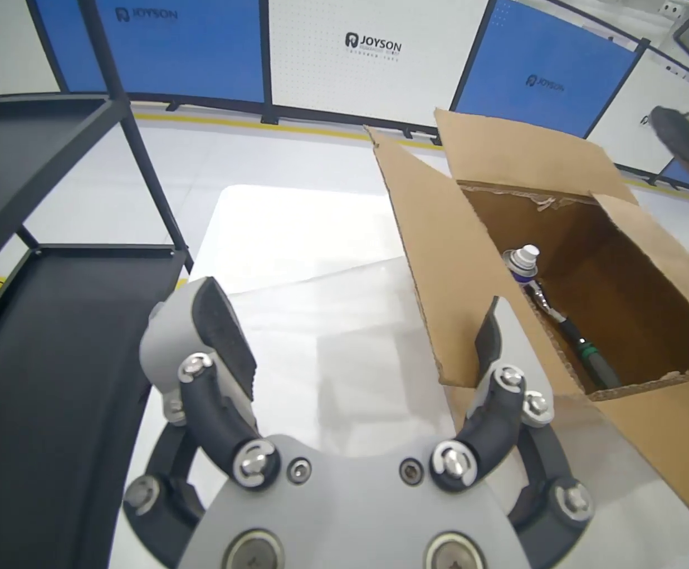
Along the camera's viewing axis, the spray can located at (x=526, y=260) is 28.9cm out.
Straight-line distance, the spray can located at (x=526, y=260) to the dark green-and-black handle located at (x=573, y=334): 15.3cm.
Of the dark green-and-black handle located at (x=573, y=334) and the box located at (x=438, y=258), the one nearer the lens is the box.
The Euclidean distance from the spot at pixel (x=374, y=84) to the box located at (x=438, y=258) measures 237.6cm.
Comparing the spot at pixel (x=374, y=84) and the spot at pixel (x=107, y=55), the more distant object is the spot at pixel (x=374, y=84).
